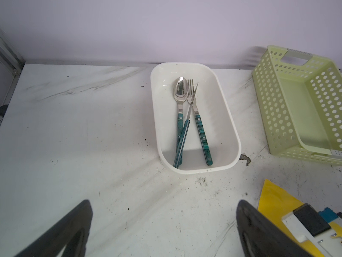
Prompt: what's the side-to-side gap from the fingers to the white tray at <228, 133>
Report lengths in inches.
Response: right: 5.5in

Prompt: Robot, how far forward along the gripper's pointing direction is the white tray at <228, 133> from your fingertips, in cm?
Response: 21.3cm

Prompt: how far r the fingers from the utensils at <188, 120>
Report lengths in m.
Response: 0.259m

